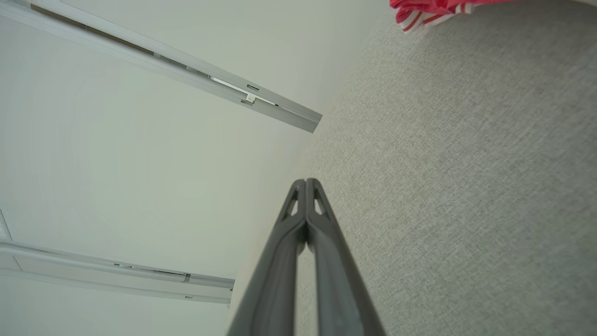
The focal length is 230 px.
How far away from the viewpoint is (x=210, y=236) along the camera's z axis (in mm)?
1036

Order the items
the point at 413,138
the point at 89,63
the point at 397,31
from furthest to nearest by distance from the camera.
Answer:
1. the point at 89,63
2. the point at 397,31
3. the point at 413,138

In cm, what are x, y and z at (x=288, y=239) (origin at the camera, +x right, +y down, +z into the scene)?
(-0.3, 2.3, 7.3)

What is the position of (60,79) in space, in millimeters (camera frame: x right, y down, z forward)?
(-666, -245, 610)

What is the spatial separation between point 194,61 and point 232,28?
0.138 meters

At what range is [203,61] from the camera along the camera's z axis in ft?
2.027

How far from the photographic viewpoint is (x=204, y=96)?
68.0cm

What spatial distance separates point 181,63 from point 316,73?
0.375 metres

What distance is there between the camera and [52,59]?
1.902 ft

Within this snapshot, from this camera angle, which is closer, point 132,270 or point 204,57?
point 204,57

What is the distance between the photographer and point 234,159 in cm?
81.5

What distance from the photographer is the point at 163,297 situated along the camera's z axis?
3.750ft

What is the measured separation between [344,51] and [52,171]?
1.058 metres

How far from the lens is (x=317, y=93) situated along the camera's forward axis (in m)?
0.695

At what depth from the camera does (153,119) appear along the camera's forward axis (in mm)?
705

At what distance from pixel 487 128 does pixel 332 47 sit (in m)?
0.568

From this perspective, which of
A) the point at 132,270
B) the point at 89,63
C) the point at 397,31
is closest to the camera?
the point at 397,31

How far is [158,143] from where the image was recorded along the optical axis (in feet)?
2.470

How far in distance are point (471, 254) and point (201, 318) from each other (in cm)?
147.3

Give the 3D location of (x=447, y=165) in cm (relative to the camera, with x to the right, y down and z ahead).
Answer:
(10.5, -0.1, 15.9)

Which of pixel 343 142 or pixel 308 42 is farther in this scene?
pixel 308 42

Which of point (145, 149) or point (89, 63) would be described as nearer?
point (89, 63)

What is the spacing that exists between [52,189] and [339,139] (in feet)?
3.605
